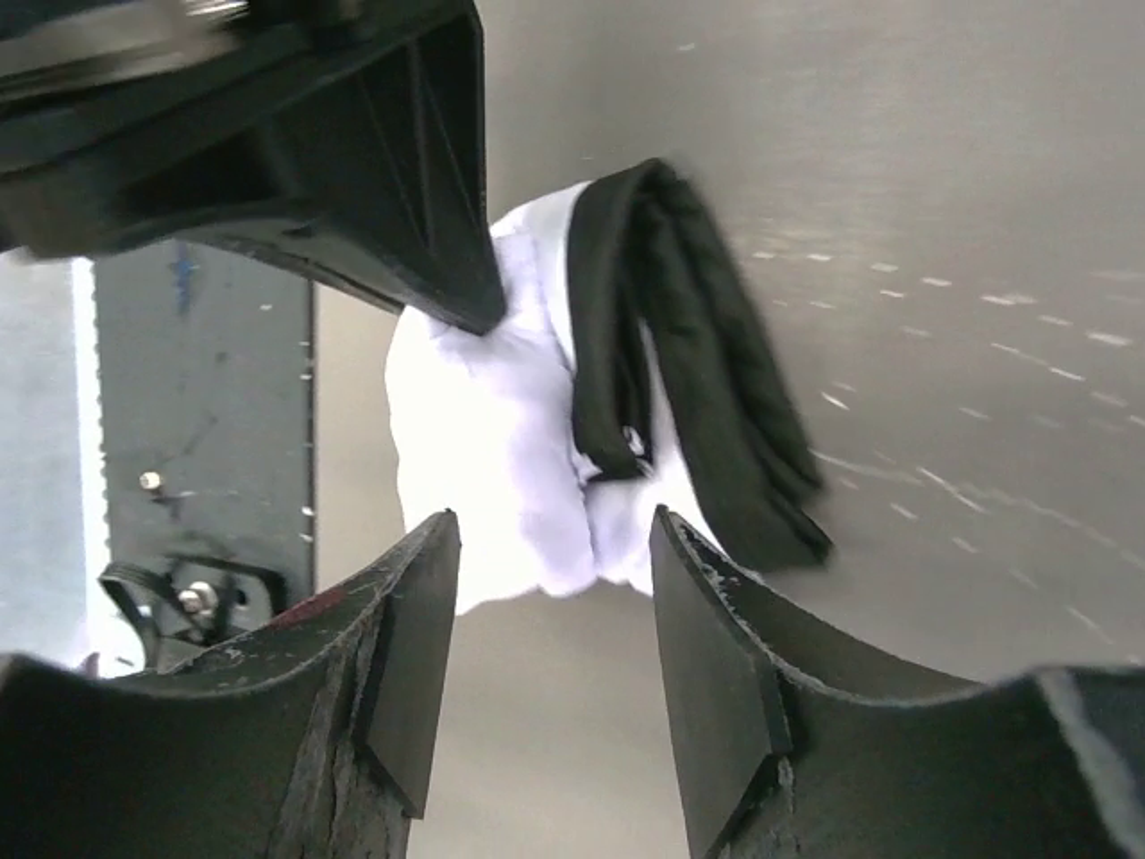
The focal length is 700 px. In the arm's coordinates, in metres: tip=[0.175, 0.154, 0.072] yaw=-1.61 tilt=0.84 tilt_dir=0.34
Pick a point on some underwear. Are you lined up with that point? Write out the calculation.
Underwear: at (492, 448)
Spot straight below the gripper: (623, 490)
Error right in the image ≈ -0.028 m
Error up in the image ≈ 0.014 m
Image right, in the arm's axes = (cos(yaw), sin(yaw)) = (cos(-1.61), sin(-1.61)) = (-0.039, -0.999)
Image up, in the arm's axes = (-sin(yaw), cos(yaw)) = (0.999, -0.039)
Move = error right × image right + error up × image up = -0.028 × (-0.039, -0.999) + 0.014 × (0.999, -0.039) = (0.015, 0.027) m
Target = tip + move = (0.175, 0.154) + (0.015, 0.027) = (0.190, 0.181) m
Length of the move = √(0.015² + 0.027²) = 0.031 m
Lined up (within 0.02 m)? 0.031 ≥ 0.02, so no
